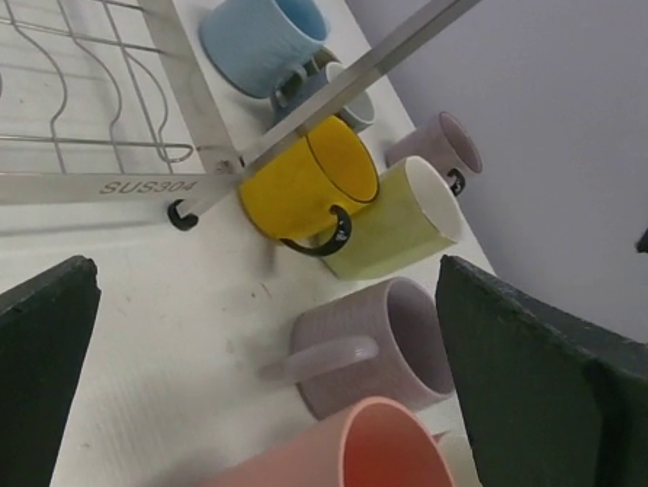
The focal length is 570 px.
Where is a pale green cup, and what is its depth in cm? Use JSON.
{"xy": [414, 220], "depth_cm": 44.9}
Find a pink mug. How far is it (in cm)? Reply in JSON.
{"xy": [365, 474], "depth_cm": 29.2}
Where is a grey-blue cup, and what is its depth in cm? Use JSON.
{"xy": [269, 26], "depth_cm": 51.4}
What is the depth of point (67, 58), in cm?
41.3
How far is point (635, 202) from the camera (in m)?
0.74
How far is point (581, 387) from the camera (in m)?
0.08
